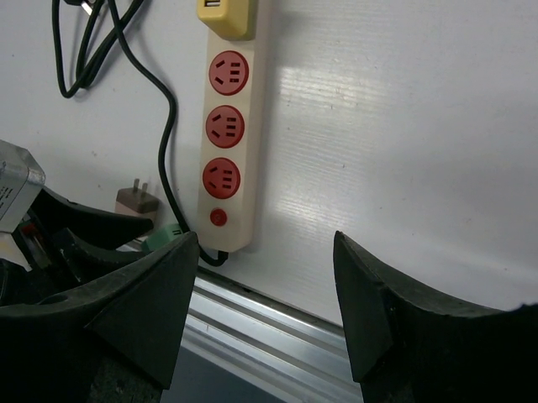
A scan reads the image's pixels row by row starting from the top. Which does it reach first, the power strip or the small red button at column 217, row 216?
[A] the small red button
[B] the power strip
[B]
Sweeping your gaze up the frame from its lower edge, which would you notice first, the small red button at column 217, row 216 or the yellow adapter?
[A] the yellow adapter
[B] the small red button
[B]
